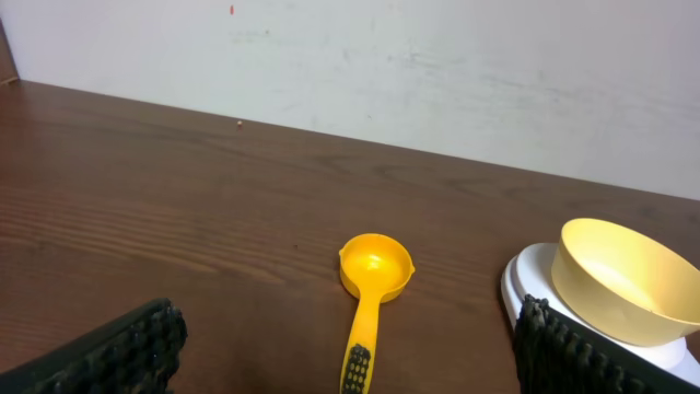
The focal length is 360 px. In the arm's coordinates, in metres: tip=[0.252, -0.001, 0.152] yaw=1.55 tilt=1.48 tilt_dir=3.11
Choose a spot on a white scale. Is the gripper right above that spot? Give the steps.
White scale: at (526, 278)
Going straight down, the gripper lands: below the image
Gap right in the image ≈ 0.180 m
Gap up in the image ≈ 0.171 m
Image right, in the arm's axes = (cos(yaw), sin(yaw)) = (cos(1.55), sin(1.55)) = (0.021, 1.000)
Image up, in the arm's axes = (-sin(yaw), cos(yaw)) = (-1.000, 0.021)
Move = gap right · image right + gap up · image up = 0.180 · (0.021, 1.000) + 0.171 · (-1.000, 0.021) = (-0.167, 0.184) m
Goal = tip + move = (0.252, -0.001) + (-0.167, 0.184) = (0.085, 0.183) m
Distance to move = √((-0.167)² + 0.184²) = 0.248 m
Lined up (within 0.02 m)? 0.248 ≥ 0.02, so no
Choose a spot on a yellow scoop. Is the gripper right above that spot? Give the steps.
Yellow scoop: at (377, 269)
Going straight down, the gripper lands: below the image
Gap right in the image ≈ 0.051 m
Gap up in the image ≈ 0.191 m
Image right, in the arm's axes = (cos(yaw), sin(yaw)) = (cos(1.55), sin(1.55)) = (0.021, 1.000)
Image up, in the arm's axes = (-sin(yaw), cos(yaw)) = (-1.000, 0.021)
Move = gap right · image right + gap up · image up = 0.051 · (0.021, 1.000) + 0.191 · (-1.000, 0.021) = (-0.190, 0.055) m
Goal = tip + move = (0.252, -0.001) + (-0.190, 0.055) = (0.062, 0.054) m
Distance to move = √((-0.190)² + 0.055²) = 0.198 m
Lined up (within 0.02 m)? 0.198 ≥ 0.02, so no
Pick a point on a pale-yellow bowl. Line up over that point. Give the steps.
Pale-yellow bowl: at (626, 282)
Going straight down, the gripper lands: below the image
Gap right in the image ≈ 0.278 m
Gap up in the image ≈ 0.175 m
Image right, in the arm's axes = (cos(yaw), sin(yaw)) = (cos(1.55), sin(1.55)) = (0.021, 1.000)
Image up, in the arm's axes = (-sin(yaw), cos(yaw)) = (-1.000, 0.021)
Move = gap right · image right + gap up · image up = 0.278 · (0.021, 1.000) + 0.175 · (-1.000, 0.021) = (-0.169, 0.282) m
Goal = tip + move = (0.252, -0.001) + (-0.169, 0.282) = (0.083, 0.281) m
Distance to move = √((-0.169)² + 0.282²) = 0.329 m
Already lined up (within 0.02 m)? 0.329 ≥ 0.02, so no
